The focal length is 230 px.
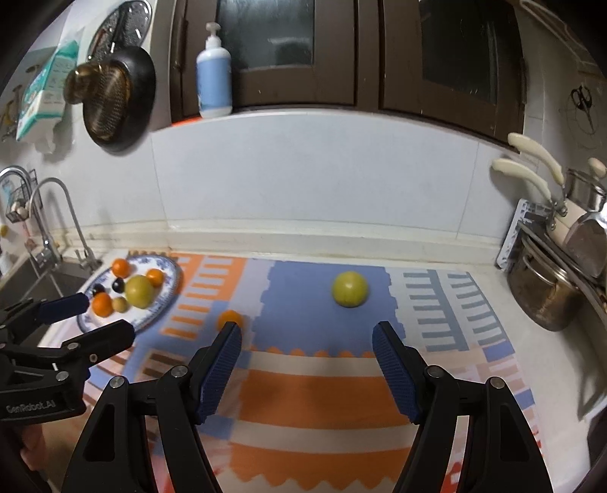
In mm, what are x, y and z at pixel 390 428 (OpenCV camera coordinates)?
(80, 162, 173)

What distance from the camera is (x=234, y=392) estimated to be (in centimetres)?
20.6

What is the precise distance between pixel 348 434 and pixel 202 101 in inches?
19.31

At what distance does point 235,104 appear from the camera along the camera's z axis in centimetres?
34.3

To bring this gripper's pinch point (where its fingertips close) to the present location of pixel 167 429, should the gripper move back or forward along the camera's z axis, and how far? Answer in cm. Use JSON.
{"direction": "back", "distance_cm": 8.6}

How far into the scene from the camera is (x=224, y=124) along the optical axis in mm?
308

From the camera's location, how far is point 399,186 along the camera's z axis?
35.0 cm

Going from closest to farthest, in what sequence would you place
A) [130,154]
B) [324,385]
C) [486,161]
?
[324,385]
[486,161]
[130,154]

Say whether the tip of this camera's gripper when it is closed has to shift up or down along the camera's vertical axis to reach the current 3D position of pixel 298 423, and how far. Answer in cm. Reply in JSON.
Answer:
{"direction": "down", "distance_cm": 11.7}

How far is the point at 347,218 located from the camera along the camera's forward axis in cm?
39.2

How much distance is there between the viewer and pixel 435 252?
0.39 metres

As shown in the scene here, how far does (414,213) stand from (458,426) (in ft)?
1.10

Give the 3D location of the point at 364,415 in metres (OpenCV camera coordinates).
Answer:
(0.057, 0.151, 0.189)

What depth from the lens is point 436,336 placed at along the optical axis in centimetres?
26.4

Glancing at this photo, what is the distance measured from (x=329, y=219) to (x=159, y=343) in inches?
12.87

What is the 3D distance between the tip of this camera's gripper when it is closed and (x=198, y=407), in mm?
79

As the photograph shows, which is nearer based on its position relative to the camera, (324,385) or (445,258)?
(324,385)

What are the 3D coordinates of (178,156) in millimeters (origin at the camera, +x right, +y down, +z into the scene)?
(-226, -184, 338)

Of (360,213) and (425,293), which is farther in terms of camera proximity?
(360,213)

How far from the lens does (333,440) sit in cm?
16.8

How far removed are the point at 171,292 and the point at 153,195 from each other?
0.717 feet

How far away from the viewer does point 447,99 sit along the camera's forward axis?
0.30m

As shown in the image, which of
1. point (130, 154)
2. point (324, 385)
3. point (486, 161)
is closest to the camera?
point (324, 385)

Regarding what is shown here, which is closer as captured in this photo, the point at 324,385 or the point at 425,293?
the point at 324,385

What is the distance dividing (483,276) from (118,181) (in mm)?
785

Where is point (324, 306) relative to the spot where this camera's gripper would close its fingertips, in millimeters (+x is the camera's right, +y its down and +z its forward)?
(23, 26, 186)

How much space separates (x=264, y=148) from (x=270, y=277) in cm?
20.5
